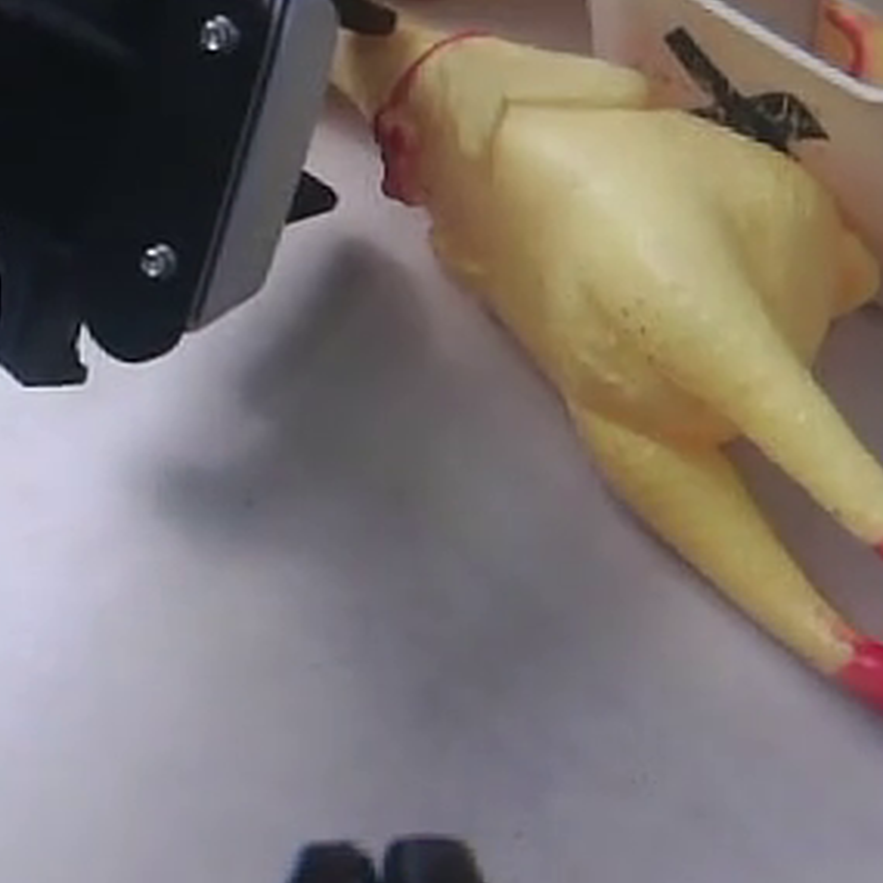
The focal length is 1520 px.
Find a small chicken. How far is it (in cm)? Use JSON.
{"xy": [670, 267], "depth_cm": 34.6}
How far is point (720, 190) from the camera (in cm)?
35.6
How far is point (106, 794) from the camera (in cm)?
41.0
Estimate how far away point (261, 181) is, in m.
0.312
